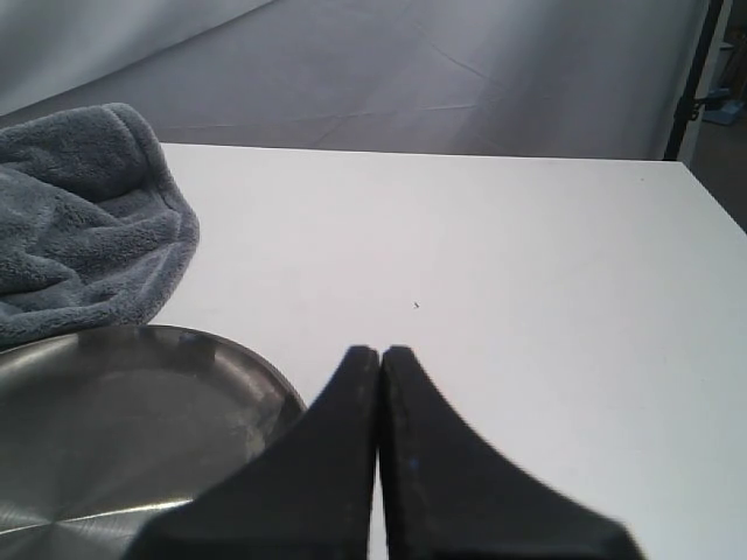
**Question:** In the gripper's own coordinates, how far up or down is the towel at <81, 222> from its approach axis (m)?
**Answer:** down: 0.058 metres

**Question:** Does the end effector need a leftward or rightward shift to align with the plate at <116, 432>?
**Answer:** left

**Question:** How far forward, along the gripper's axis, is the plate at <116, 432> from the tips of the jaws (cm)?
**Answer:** about 16.0 centimetres

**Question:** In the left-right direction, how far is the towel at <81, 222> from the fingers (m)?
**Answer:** left: 0.223 metres

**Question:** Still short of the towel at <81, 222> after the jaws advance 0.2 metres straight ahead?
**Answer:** yes

